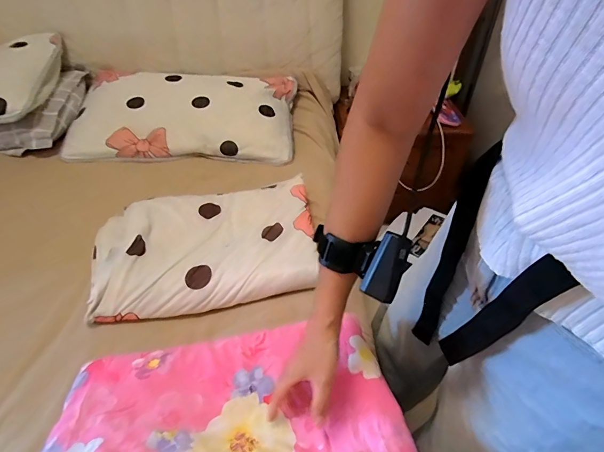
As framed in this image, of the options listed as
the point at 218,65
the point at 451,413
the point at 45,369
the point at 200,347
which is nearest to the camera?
the point at 451,413

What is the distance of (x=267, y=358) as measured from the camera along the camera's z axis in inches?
21.09

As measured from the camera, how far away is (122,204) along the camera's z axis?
3.890 feet

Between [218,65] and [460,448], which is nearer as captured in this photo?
[460,448]

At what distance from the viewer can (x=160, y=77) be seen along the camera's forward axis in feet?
4.188

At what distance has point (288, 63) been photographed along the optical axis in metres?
1.326

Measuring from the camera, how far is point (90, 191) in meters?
1.172

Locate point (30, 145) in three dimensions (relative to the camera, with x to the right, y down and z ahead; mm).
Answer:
(-827, -246, 1130)

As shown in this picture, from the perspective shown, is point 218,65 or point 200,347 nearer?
point 200,347

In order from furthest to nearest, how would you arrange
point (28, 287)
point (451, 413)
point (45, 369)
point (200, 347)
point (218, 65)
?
point (218, 65) > point (28, 287) > point (45, 369) > point (200, 347) > point (451, 413)

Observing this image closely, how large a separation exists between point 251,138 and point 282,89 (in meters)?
0.295

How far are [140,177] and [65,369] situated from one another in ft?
2.145

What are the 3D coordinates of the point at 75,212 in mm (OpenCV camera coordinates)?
(-734, -42, 1201)

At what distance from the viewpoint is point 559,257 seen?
24.7cm

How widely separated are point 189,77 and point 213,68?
9.7 centimetres

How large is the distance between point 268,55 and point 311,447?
48.32 inches

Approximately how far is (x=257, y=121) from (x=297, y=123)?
15.3 cm

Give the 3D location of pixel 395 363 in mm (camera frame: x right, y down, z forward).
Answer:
(182, 268, 724)

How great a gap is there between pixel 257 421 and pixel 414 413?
0.536 metres

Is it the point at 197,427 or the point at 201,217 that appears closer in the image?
the point at 197,427

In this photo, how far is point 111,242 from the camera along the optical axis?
0.769 metres

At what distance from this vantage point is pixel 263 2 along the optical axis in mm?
1301

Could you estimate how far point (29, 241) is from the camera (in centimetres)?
115.7
